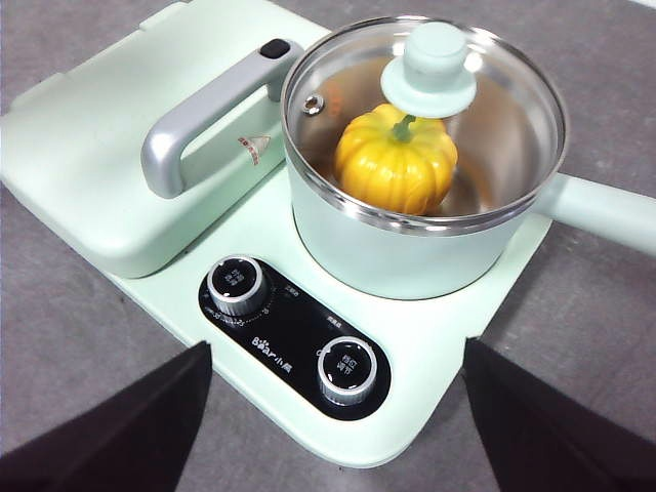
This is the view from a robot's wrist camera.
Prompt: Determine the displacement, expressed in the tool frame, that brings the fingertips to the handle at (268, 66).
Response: 4.5 centimeters left; 7.1 centimeters up; 22.1 centimeters forward

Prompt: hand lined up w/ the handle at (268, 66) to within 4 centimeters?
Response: no

